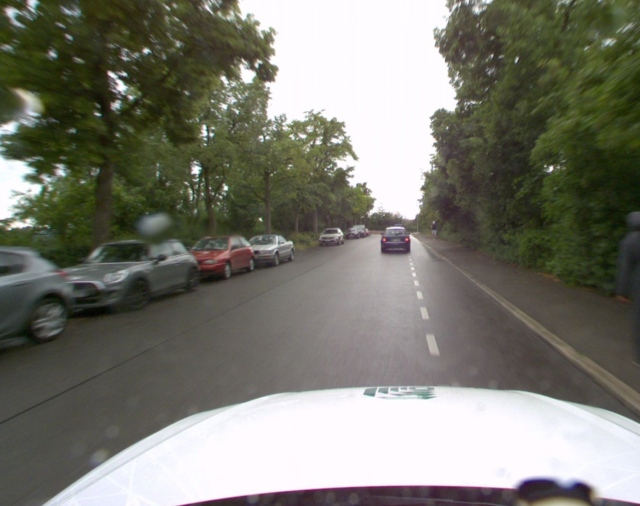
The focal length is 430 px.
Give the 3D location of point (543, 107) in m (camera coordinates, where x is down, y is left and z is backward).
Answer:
(-2.54, -3.99, -6.99)

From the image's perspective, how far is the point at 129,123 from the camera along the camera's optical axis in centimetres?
1224

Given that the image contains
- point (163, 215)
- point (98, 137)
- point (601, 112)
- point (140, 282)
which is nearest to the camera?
point (601, 112)

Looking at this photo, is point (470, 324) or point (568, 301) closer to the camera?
point (470, 324)

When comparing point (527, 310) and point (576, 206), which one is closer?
point (527, 310)

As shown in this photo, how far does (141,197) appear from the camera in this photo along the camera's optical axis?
23.8 meters

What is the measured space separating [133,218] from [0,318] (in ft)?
59.8

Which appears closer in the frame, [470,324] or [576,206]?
[470,324]

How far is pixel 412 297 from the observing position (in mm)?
9179

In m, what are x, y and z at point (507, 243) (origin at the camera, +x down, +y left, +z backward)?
(-0.33, -7.08, -15.33)

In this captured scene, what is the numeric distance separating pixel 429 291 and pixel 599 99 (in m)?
5.87

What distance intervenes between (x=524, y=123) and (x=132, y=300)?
364 inches

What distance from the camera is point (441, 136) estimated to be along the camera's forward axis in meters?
16.5

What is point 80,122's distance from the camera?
1112 centimetres

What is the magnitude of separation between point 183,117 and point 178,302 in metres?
4.93

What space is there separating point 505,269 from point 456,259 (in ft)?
17.1

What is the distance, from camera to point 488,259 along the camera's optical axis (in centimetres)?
1616

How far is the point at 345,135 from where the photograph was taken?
40.0m

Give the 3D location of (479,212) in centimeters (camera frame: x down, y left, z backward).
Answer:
(-180, -720, -1839)

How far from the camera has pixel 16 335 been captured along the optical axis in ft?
22.3

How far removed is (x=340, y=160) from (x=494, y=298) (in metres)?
30.1

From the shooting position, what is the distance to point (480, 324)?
6.58 meters

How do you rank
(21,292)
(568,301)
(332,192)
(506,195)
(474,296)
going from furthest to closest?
1. (332,192)
2. (506,195)
3. (474,296)
4. (568,301)
5. (21,292)
